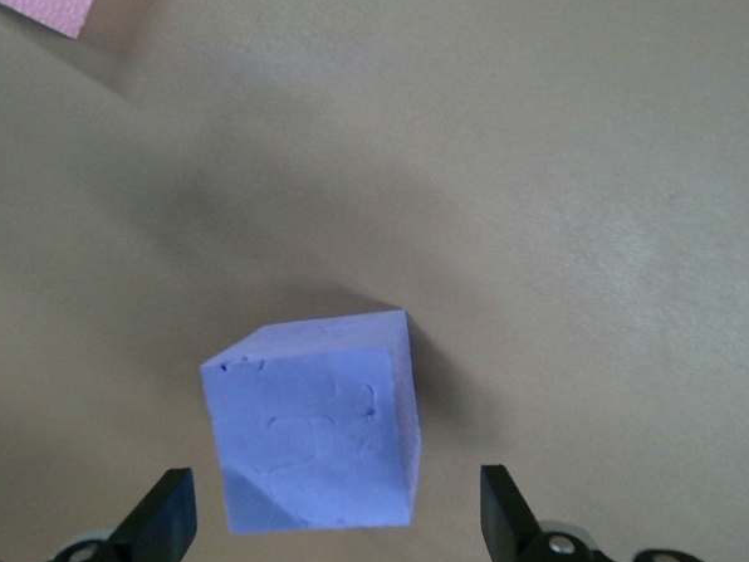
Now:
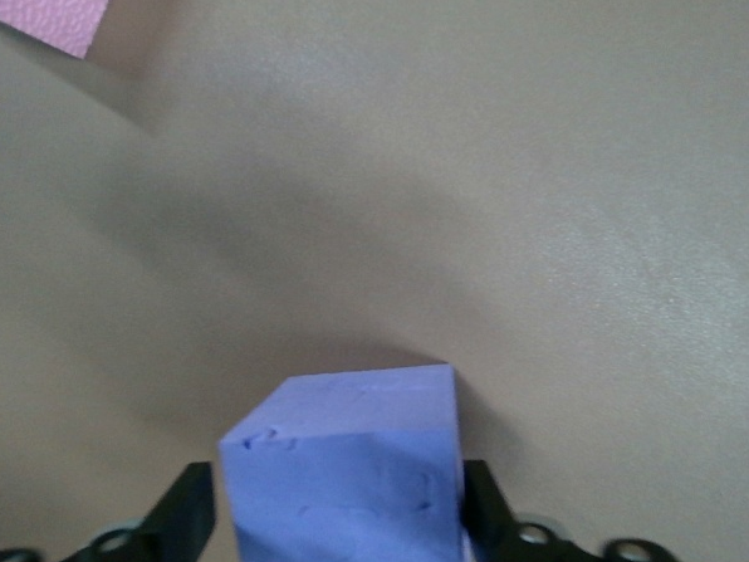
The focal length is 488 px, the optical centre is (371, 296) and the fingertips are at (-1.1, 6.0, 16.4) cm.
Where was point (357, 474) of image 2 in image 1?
[315, 388]
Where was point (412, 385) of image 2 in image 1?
[367, 324]
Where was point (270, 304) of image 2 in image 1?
[245, 260]
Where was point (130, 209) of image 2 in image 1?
[119, 175]
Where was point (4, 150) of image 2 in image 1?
[4, 120]
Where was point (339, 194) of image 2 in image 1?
[305, 162]
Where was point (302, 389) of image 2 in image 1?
[274, 331]
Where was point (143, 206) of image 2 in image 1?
[132, 173]
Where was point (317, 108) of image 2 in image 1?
[285, 86]
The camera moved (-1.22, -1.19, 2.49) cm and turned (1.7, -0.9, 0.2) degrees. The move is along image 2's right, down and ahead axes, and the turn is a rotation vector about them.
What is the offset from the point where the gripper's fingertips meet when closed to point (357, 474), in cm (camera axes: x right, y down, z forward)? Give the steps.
Same point in image 1: (315, 388)
Lens distortion: small
Without the rotation = (315, 388) rotated by (-1.7, 0.9, -0.2) degrees = (323, 403)
Shift in y = 403 − 474 = -71 px
Pixels from centre = 403 − 296 = 107 px
Depth = (focal length × move down − pixels from centre × move ahead) / shift = (488 × (-1.19) − 107 × 2.49) / (-71) = (-580.72 − 266.43) / (-71) = -847.15 / (-71) = 11.9 cm
Right of the camera = (x − centre x) × depth / focal length = (357 − 371) × 11.9 / 488 = -0.3 cm
Down from the camera = (y − centre y) × depth / focal length = (474 − 296) × 11.9 / 488 = 4.3 cm
From the fingertips = (right, down, depth) − fingertips = (-0.3, 4.3, 11.9) − (-1.1, 6.0, 16.4) = (0.8, -1.7, -4.5) cm
Between the fingers? no
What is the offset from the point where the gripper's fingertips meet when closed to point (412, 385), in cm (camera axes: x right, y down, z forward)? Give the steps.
Same point in image 1: (367, 324)
Lens distortion: small
Without the rotation = (367, 324) rotated by (-1.7, 0.9, -0.2) degrees = (375, 339)
Shift in y = 339 − 385 = -46 px
Pixels from centre = 339 − 296 = 43 px
Depth = (focal length × move down − pixels from centre × move ahead) / shift = (488 × (-1.19) − 43 × 2.49) / (-46) = (-580.72 − 107.07) / (-46) = -687.79 / (-46) = 15.0 cm
Right of the camera = (x − centre x) × depth / focal length = (412 − 371) × 15.0 / 488 = 1.3 cm
Down from the camera = (y − centre y) × depth / focal length = (385 − 296) × 15.0 / 488 = 2.7 cm
From the fingertips = (right, down, depth) − fingertips = (1.3, 2.7, 15.0) − (-1.1, 6.0, 16.4) = (2.4, -3.3, -1.4) cm
Between the fingers? no
